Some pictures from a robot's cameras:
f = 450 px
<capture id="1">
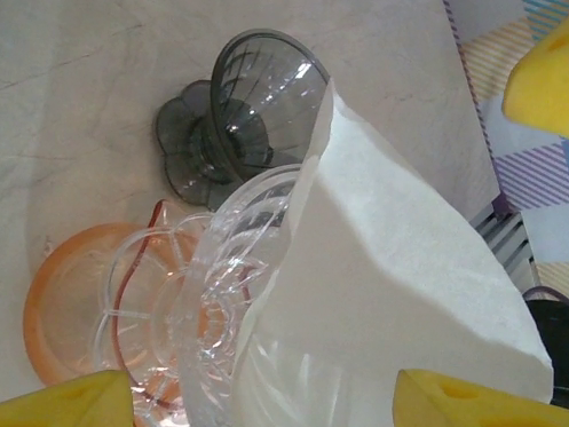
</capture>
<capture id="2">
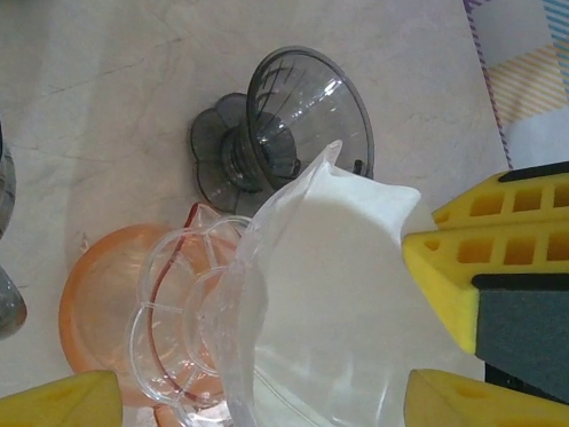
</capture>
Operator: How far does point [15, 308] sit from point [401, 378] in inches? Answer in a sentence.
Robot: The distance of point [401, 378] from point [15, 308] is about 5.5 inches.
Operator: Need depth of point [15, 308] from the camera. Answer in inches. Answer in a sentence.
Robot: In this image, the depth of point [15, 308] is roughly 6.3 inches.
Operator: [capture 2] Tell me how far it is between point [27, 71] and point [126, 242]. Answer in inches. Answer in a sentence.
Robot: Taking depth into account, point [27, 71] and point [126, 242] are 4.4 inches apart.
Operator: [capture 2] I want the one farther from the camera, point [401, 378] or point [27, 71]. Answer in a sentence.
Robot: Of point [401, 378] and point [27, 71], the more distant from the viewpoint is point [27, 71].
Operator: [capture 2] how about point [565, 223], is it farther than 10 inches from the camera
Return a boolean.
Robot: False
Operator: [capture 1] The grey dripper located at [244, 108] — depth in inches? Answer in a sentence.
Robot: The z-distance from the camera to the grey dripper located at [244, 108] is 12.0 inches.
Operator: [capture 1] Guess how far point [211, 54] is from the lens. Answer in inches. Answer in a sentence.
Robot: From where the picture was taken, point [211, 54] is about 13.2 inches away.
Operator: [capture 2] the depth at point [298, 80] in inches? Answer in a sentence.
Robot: Point [298, 80] sits 11.6 inches from the camera.
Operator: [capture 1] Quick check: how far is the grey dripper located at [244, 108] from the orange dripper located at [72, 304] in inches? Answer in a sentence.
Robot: distance from the grey dripper located at [244, 108] to the orange dripper located at [72, 304] is roughly 6.5 inches
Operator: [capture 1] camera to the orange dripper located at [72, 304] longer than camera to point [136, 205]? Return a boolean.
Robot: False
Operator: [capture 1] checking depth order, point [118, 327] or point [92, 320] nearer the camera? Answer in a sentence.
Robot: Of point [118, 327] and point [92, 320], the one in front from the camera's view is point [118, 327].
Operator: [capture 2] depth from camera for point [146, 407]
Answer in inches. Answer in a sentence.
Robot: Point [146, 407] has a depth from the camera of 10.2 inches.
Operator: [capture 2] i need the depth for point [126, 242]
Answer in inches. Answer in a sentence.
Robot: Judging by eye, point [126, 242] is 10.3 inches from the camera.
